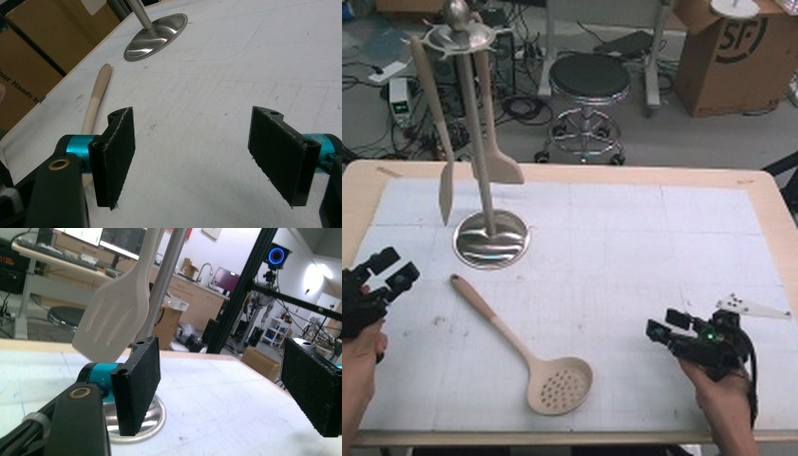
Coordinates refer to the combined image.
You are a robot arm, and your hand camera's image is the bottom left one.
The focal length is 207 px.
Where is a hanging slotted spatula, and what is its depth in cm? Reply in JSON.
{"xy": [114, 318], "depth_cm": 21.2}
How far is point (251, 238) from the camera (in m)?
3.84
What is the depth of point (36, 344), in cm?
36.8
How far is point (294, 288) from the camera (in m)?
5.53
